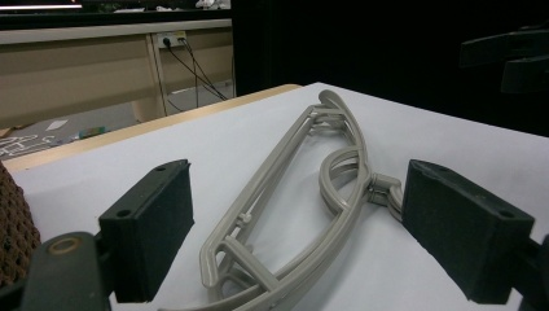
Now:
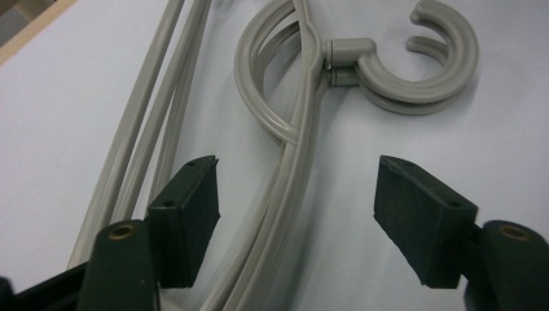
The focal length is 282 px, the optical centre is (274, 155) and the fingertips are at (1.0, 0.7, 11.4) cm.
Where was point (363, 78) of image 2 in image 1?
[391, 200]
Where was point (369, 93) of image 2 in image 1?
[393, 211]
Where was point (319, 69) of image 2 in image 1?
[366, 186]
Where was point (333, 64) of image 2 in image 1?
[374, 188]
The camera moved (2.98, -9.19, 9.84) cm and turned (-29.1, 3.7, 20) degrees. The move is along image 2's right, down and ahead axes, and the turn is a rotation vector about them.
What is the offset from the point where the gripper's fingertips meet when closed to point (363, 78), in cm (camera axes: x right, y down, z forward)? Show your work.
In image 1: (391, 200)
Lens distortion: small
Corrected for the turn = (391, 200) rotated by (29.1, -3.7, -20) degrees = (362, 12)
Shift in y = 12 - 78 = -66 px
Pixels from centre = 12 - 155 = -143 px
Depth = (focal length · move down - pixels from centre · move ahead) / shift = (282 · (-9.19) - (-143) · 9.84) / (-66) = (-2591.58 - (-1407.12)) / (-66) = -1184.46 / (-66) = 17.9 cm
Right of the camera = (x - centre x) · depth / focal length = (363 - 274) · 17.9 / 282 = 5.6 cm
Down from the camera = (y - centre y) · depth / focal length = (78 - 155) · 17.9 / 282 = -4.9 cm
Offset = (right, down, depth) - fingertips = (5.6, -4.9, 17.9) - (1.0, 0.7, 11.4) = (4.6, -5.6, 6.5) cm
Between the fingers? no
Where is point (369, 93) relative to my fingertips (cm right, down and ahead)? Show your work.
In image 1: (393, 211)
Lens distortion: small
Corrected for the turn = (393, 211) rotated by (29.1, -3.7, -20) degrees = (366, 23)
Shift in y = 23 - 93 = -70 px
Pixels from centre = 23 - 155 = -132 px
Depth = (focal length · move down - pixels from centre · move ahead) / shift = (282 · (-9.19) - (-132) · 9.84) / (-70) = (-2591.58 - (-1298.88)) / (-70) = -1292.7 / (-70) = 18.5 cm
Right of the camera = (x - centre x) · depth / focal length = (369 - 274) · 18.5 / 282 = 6.2 cm
Down from the camera = (y - centre y) · depth / focal length = (93 - 155) · 18.5 / 282 = -4.1 cm
Offset = (right, down, depth) - fingertips = (6.2, -4.1, 18.5) - (1.0, 0.7, 11.4) = (5.2, -4.8, 7.1) cm
Between the fingers? no
